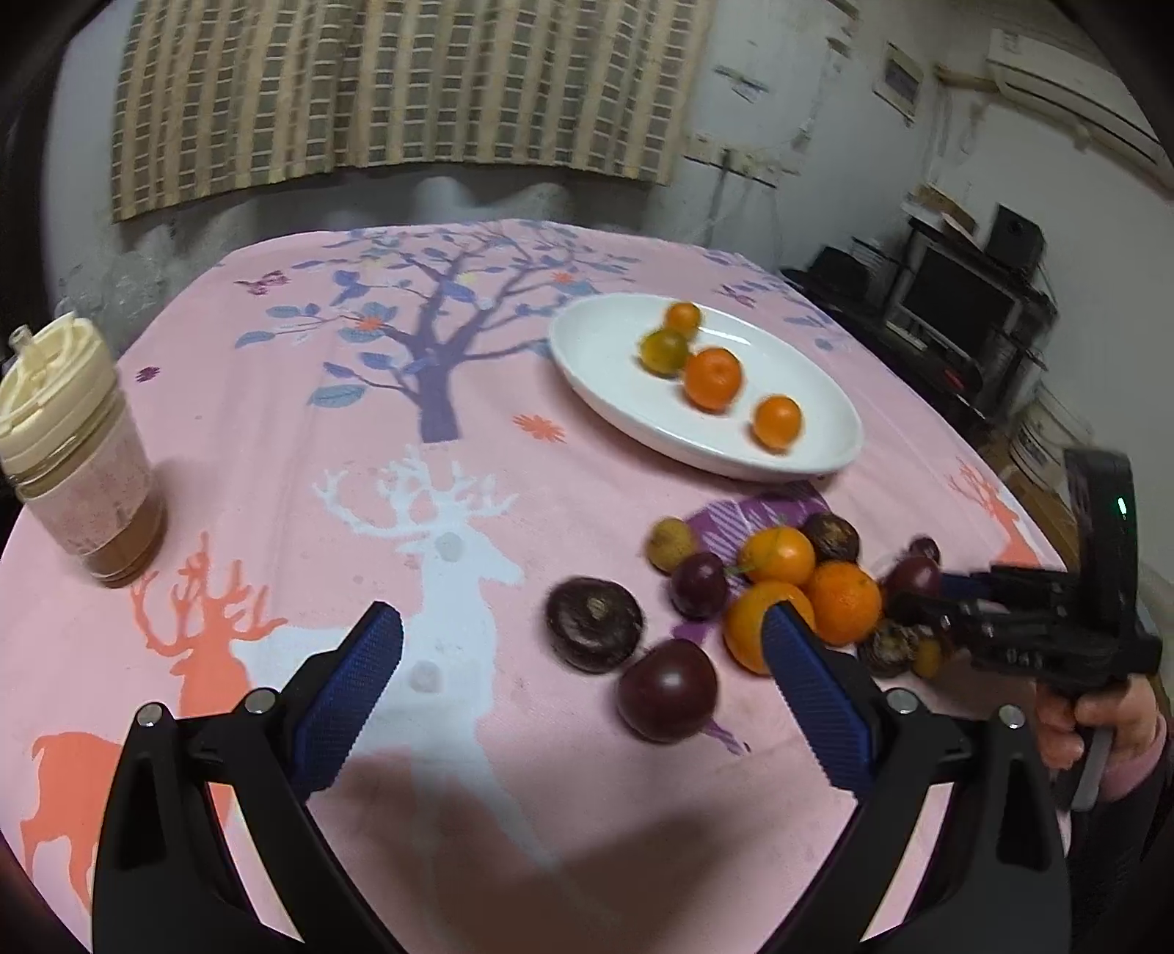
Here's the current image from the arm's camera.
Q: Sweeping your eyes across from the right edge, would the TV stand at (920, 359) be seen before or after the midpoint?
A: Before
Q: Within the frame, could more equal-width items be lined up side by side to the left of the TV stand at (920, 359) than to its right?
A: Yes
